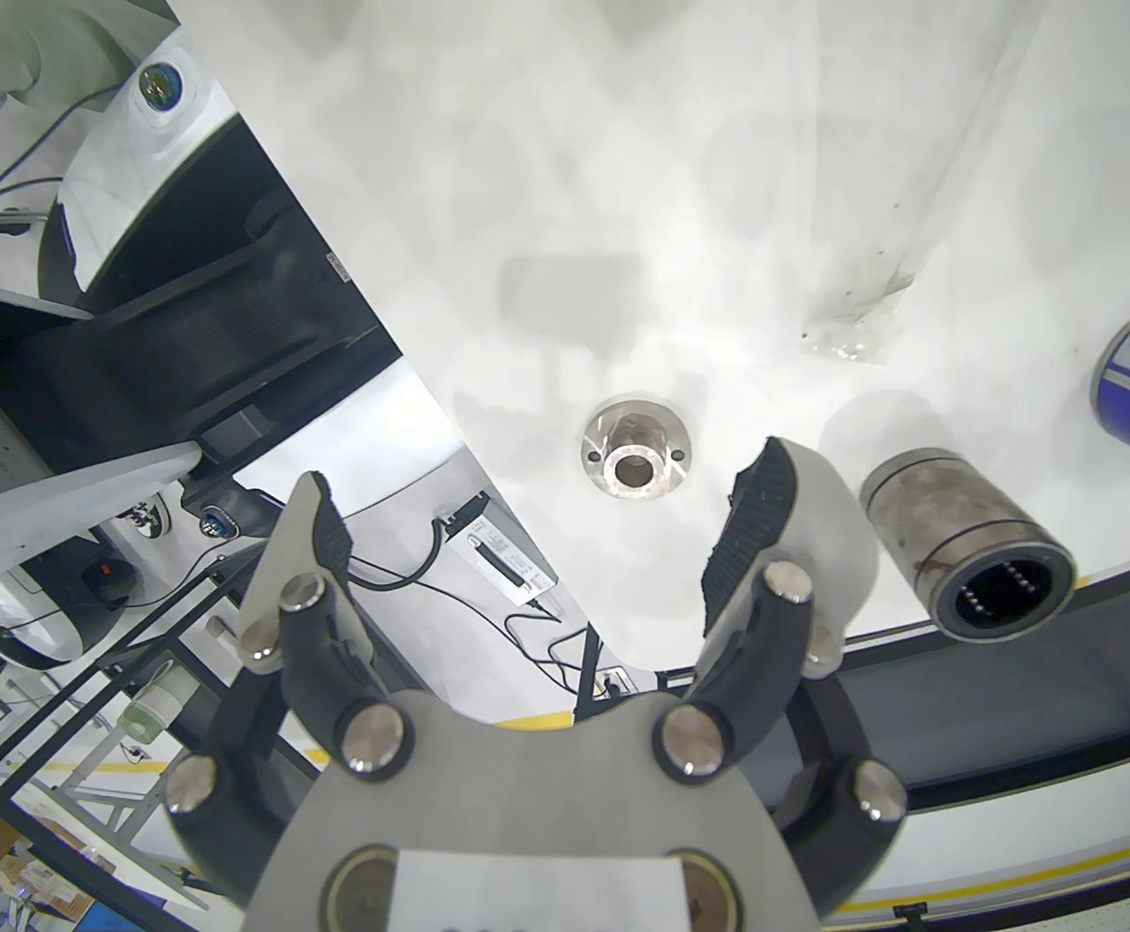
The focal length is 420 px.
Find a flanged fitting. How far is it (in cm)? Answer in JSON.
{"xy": [636, 449], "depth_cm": 20.2}
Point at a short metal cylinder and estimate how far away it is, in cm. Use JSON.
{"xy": [968, 552], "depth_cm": 13.9}
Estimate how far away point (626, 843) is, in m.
0.05
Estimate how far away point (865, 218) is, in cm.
15.5
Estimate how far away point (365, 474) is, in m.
0.59
